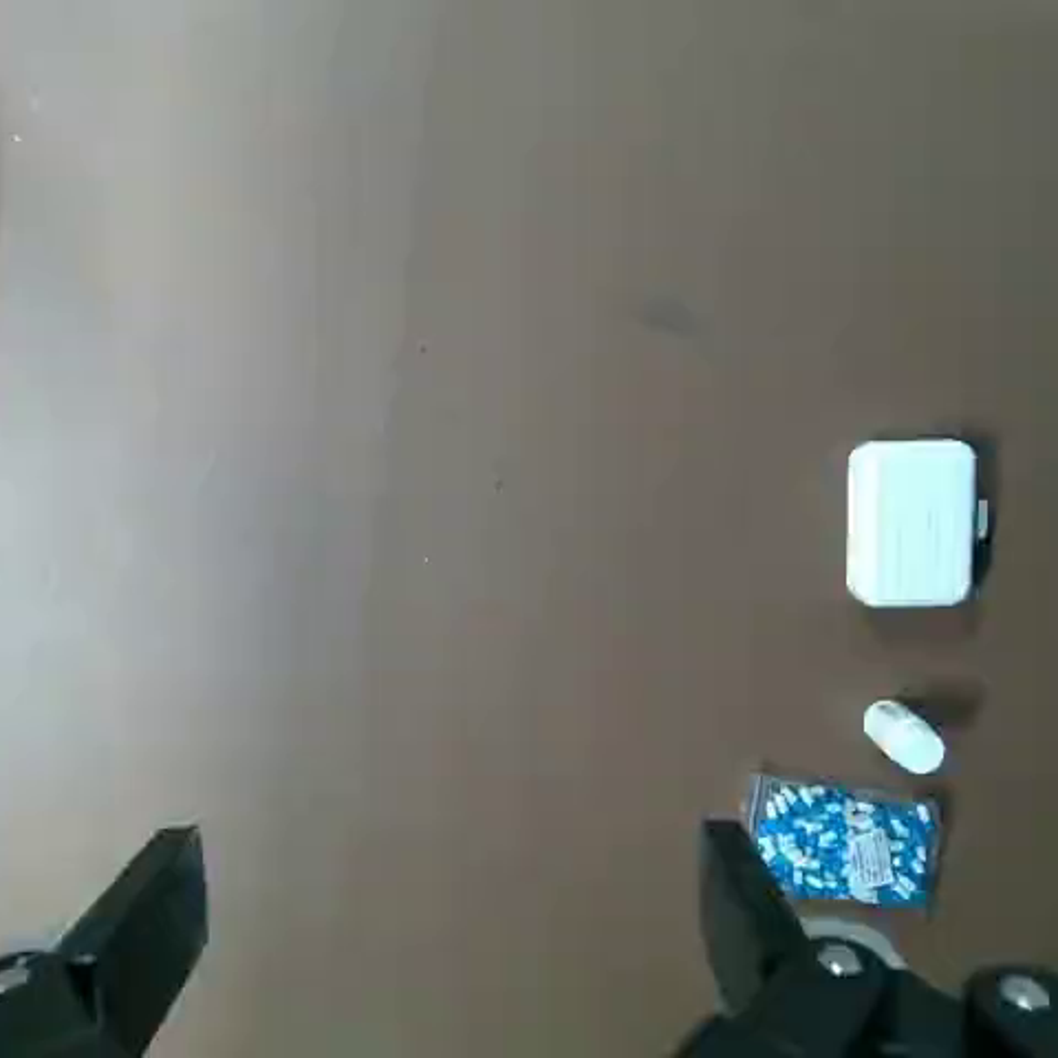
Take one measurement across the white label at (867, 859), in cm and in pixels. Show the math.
Real size: about 4.1 cm
Edge pixels: (863, 833), (872, 889)
Size in pixels = sqrt((872 - 863)^2 + (889 - 833)^2) = 57 px
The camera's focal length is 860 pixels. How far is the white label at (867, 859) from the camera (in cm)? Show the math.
Distance from the camera = focal length * real size / size in pixels = 860 * 4.1 / 57 = 61.9 cm
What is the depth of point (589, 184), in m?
0.553
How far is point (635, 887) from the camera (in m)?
0.617
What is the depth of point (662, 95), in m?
0.545
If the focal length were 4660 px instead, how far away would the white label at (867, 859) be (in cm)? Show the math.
Distance from the camera = focal length * real size / size in pixels = 4660 * 4.1 / 57 = 335.2 cm
